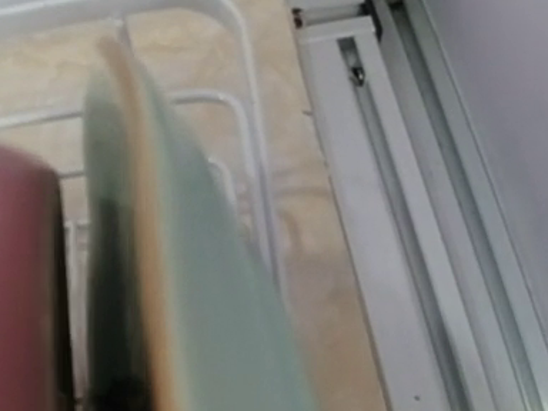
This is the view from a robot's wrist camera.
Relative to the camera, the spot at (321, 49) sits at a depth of 0.33 metres.
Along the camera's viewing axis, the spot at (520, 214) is 0.30 metres out.
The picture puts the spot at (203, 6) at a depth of 0.18 metres.
